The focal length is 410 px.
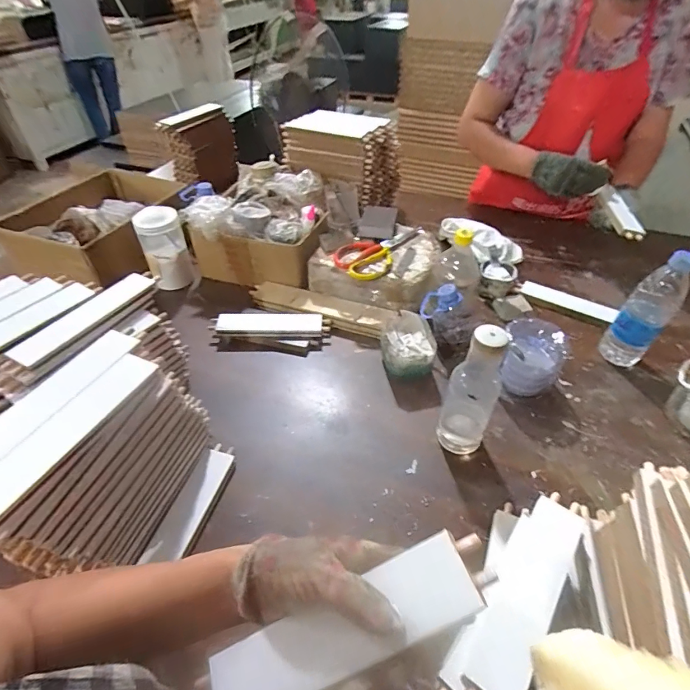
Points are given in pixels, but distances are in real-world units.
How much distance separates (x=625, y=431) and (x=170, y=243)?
34.11 inches

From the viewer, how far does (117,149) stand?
2.420 meters

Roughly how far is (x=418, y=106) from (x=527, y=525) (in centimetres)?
176.0

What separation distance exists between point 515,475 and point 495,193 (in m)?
0.803

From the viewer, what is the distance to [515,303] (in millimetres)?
814

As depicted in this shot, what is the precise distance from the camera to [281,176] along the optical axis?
3.109ft

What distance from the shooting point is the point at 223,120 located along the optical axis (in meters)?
1.155

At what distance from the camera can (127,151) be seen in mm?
2305

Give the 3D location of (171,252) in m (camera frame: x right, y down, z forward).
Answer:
(-0.349, -0.186, 0.833)

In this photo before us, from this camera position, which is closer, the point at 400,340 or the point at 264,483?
the point at 264,483

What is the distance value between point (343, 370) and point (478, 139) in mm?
643

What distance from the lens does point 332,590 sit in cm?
26.0

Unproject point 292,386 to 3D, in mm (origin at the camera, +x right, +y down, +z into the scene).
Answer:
(-88, 69, 695)

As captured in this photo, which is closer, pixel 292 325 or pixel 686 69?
pixel 292 325

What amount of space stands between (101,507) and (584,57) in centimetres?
118.7

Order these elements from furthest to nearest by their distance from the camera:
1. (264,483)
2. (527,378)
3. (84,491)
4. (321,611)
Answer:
(527,378) > (264,483) > (84,491) > (321,611)

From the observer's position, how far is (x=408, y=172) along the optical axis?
1.935 m

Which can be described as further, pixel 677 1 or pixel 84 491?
pixel 677 1

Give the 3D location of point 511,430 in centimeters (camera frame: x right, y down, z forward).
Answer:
(25.4, 13.1, 63.0)

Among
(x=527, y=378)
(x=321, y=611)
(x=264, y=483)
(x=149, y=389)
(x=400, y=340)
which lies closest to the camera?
(x=321, y=611)

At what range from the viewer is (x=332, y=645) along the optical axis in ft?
0.856

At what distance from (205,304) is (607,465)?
74.9 cm

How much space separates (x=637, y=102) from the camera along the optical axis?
34.18 inches
